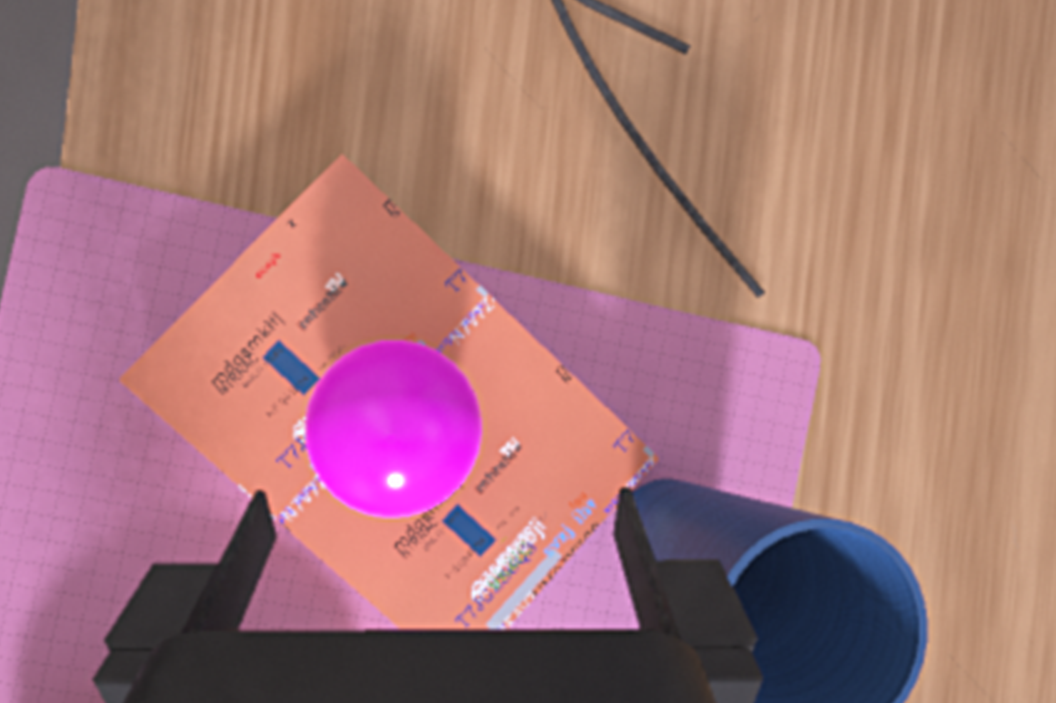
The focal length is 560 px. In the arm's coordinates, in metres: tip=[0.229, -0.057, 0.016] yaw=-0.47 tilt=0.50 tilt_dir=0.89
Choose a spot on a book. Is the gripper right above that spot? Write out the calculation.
Book: at (344, 301)
Going straight down, the gripper lands at: (436, 472)
Error right in the picture ≈ -0.038 m
Error up in the picture ≈ 0.064 m
Picture right, in the arm's axes = (cos(yaw), sin(yaw)) = (cos(-0.47), sin(-0.47)) = (0.892, -0.453)
Picture up, in the arm's axes = (-sin(yaw), cos(yaw)) = (0.453, 0.892)
Move = error right × picture right + error up × picture up = -0.038 × (0.892, -0.453) + 0.064 × (0.453, 0.892) = (-0.005, 0.074) m
New position = tip + move = (0.229, -0.057) + (-0.005, 0.074) = (0.224, 0.017) m
Length of the move = √((-0.005)² + 0.074²) = 0.074 m
Lined up (within 0.02 m)? 0.074 ≥ 0.02, so no
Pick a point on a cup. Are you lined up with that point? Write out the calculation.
Cup: at (803, 609)
Going straight down, the gripper lands at: (436, 472)
Error right in the picture ≈ 0.150 m
Error up in the picture ≈ -0.065 m
Picture right, in the arm's axes = (cos(yaw), sin(yaw)) = (cos(-0.47), sin(-0.47)) = (0.892, -0.453)
Picture up, in the arm's axes = (-sin(yaw), cos(yaw)) = (0.453, 0.892)
Move = error right × picture right + error up × picture up = 0.150 × (0.892, -0.453) + (-0.065) × (0.453, 0.892) = (0.104, -0.126) m
New position = tip + move = (0.229, -0.057) + (0.104, -0.126) = (0.333, -0.183) m
Length of the move = √(0.104² + (-0.126)²) = 0.163 m
Lined up (within 0.02 m)? 0.163 ≥ 0.02, so no
